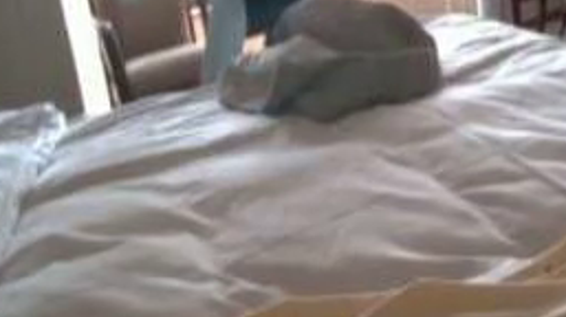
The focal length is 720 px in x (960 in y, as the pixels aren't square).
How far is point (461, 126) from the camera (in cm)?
101.3
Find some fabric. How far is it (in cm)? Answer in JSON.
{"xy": [342, 56], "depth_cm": 127.6}
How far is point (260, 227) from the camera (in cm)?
85.2
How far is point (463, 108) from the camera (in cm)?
107.0
